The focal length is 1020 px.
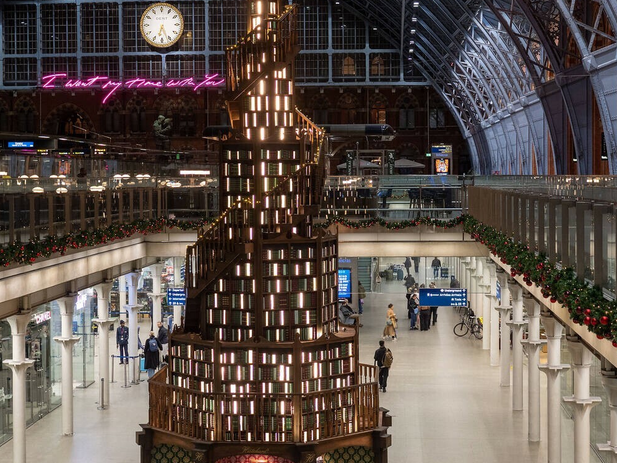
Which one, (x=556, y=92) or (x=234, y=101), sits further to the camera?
(x=556, y=92)

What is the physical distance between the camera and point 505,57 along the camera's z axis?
48.7 m

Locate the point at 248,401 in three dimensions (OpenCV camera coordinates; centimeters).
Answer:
(-104, 294, 1765)

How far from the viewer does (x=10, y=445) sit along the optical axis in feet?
81.2

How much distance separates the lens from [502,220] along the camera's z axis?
24.0 metres

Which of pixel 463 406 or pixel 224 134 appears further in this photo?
pixel 463 406

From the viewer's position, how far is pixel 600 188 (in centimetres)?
1329

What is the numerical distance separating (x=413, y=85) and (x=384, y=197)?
3146cm

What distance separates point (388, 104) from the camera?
6761 cm

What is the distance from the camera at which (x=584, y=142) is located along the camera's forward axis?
1435 inches

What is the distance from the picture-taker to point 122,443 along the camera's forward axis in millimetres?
24453

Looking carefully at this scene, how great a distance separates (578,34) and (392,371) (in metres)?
12.2

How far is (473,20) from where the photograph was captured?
1897 inches

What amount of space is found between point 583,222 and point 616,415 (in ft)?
10.1

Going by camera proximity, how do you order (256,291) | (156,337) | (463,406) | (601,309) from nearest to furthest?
(601,309), (256,291), (463,406), (156,337)

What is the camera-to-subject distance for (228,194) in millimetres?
19504

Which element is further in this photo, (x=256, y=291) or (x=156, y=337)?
(x=156, y=337)

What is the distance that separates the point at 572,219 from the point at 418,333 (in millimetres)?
29946

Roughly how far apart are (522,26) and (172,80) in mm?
26385

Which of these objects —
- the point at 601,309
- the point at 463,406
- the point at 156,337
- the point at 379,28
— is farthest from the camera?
the point at 379,28

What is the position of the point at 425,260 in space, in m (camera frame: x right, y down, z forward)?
(6.68, 1.68, 58.58)

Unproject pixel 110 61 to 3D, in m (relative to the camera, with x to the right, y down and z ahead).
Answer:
(-12.83, -11.00, 65.62)

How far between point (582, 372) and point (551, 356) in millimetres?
3146
